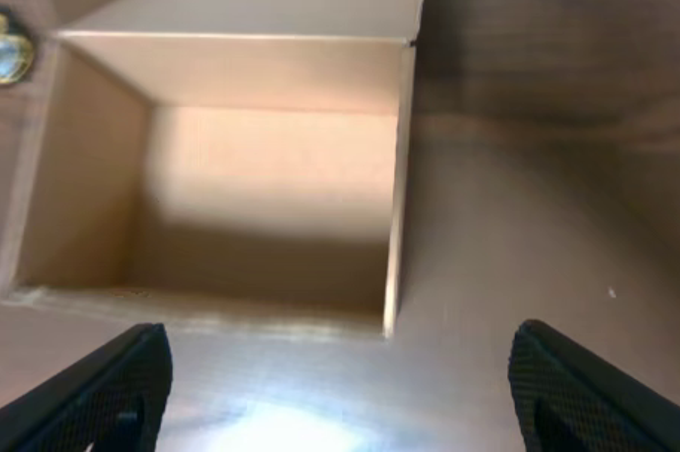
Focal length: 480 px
Counting only the direction the gripper points, the box at pixel 204,219 is ahead of the jaw tips by 0.222 m.
Taken left-right from the claw, the box at pixel 204,219 is located 0.094 m to the left.
